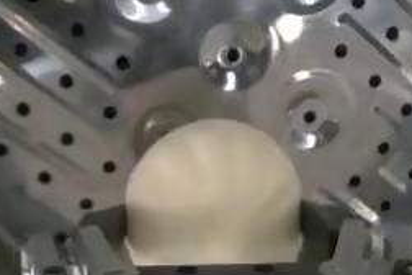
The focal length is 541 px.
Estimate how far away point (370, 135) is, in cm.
26.5
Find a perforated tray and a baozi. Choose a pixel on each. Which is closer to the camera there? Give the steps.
Perforated tray: at (394, 38), depth ≈ 25.4 cm
Baozi: at (215, 192), depth ≈ 22.9 cm
Compare the depths: 22.9 < 25.4
Closer to the camera: baozi
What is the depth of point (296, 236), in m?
0.230
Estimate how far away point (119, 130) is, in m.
0.253
